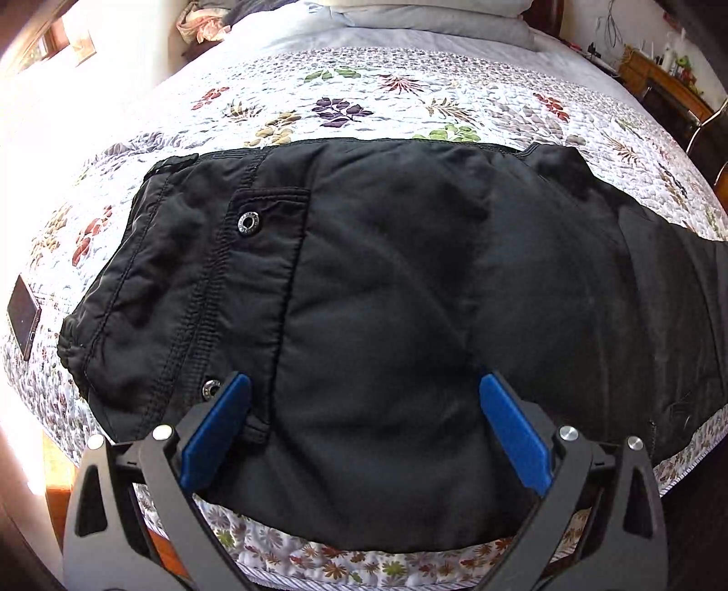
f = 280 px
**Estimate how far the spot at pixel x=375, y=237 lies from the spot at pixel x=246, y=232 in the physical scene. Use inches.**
Around 2.4in

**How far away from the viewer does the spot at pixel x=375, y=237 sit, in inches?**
Around 4.7in

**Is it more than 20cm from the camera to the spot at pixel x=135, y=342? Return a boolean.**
False

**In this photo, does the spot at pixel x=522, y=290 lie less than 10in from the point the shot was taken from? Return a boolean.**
True

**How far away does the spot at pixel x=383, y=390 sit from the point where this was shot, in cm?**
Around 10.1cm

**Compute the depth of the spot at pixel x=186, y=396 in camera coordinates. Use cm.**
Around 9.6cm

